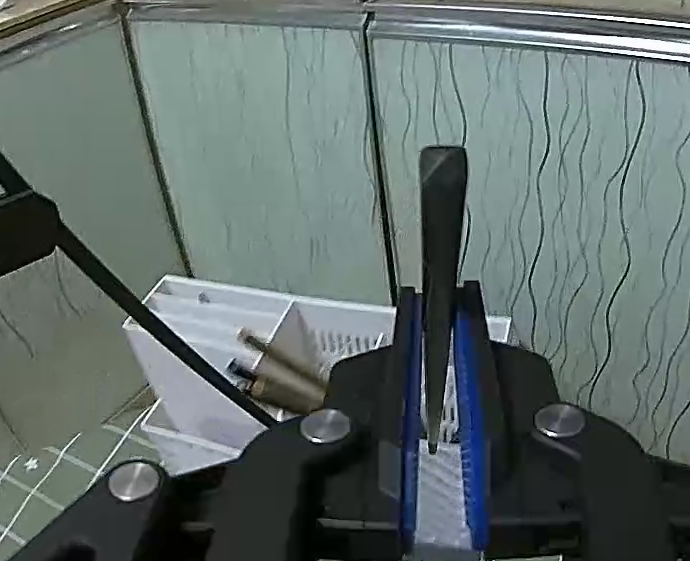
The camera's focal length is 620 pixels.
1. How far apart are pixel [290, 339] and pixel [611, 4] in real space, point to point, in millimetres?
Approx. 380 millimetres.
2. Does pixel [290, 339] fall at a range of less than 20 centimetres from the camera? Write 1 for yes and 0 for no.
0
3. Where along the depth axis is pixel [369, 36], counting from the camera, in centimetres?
Approx. 61.6 centimetres.
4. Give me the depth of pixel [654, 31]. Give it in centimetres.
Approx. 44.0 centimetres.
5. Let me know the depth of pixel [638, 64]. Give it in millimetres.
Approx. 466 millimetres.
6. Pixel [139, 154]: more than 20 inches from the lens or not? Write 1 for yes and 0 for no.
1
